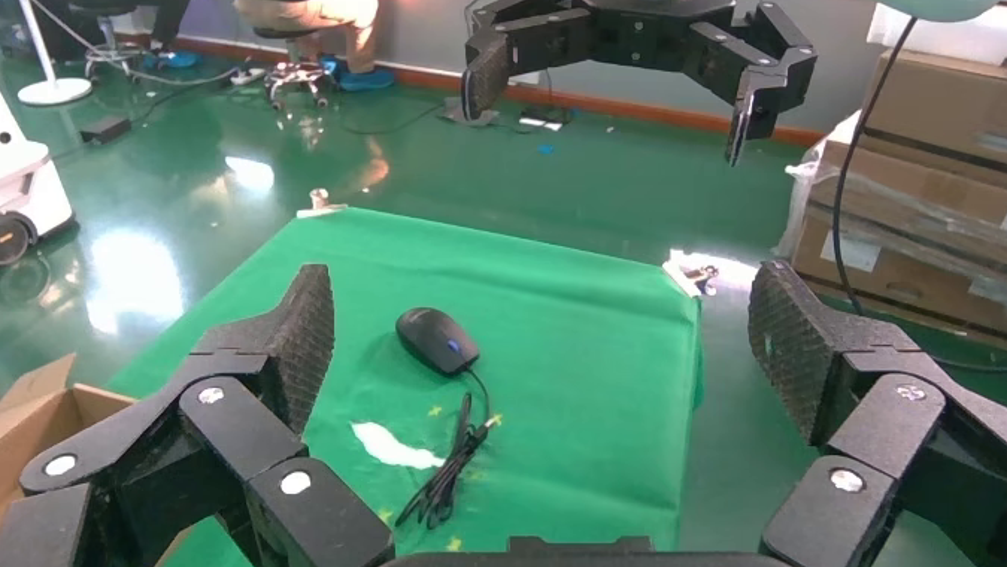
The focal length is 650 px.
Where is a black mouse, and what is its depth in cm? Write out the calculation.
Location: (437, 340)
Edges: (407, 311), (465, 369)
Span in the image = √((465 − 407)² + (369 − 311)²) = 82 px
Actual span ≈ 9.6 cm
Distance from the camera = focal length × actual span / span in the image = 650 × 9.6 / 82 = 76.1 cm
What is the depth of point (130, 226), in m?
2.280
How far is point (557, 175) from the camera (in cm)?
266.1
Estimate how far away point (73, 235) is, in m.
2.220
